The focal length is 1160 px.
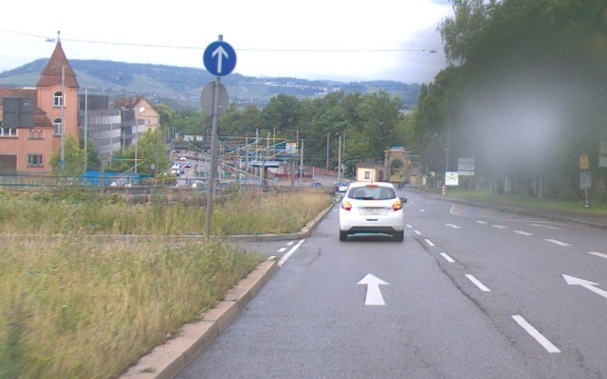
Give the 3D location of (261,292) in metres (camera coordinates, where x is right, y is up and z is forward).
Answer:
(-0.55, -1.32, 15.78)

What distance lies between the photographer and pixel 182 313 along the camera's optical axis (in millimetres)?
11077

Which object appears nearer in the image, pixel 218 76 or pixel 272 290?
pixel 272 290

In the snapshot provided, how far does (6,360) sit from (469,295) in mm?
10372

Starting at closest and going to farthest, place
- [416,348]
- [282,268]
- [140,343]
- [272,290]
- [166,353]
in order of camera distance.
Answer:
[140,343]
[166,353]
[416,348]
[272,290]
[282,268]

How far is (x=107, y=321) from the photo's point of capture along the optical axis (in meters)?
9.12

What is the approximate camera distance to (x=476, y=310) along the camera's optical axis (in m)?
13.6

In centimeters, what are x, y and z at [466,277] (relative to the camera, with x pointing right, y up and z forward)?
(260, -134, 1845)

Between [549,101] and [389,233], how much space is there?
137ft

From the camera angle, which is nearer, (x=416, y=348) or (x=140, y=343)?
(x=140, y=343)

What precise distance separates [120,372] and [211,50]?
40.2 feet

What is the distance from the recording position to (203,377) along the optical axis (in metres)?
9.16

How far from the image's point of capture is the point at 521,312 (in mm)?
13368

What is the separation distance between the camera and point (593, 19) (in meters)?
58.4

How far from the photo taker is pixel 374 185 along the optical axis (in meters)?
29.5

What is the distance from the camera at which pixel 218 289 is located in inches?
534

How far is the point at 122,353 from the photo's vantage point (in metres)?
8.81

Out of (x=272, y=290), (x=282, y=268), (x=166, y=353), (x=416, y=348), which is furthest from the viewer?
(x=282, y=268)

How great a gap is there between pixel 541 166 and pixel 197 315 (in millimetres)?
64878

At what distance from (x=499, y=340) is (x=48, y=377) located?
5795 mm

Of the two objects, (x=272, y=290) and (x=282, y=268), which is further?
(x=282, y=268)

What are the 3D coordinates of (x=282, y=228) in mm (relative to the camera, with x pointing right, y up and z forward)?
(-516, -961, 30504)

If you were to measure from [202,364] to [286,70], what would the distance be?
11.1 m
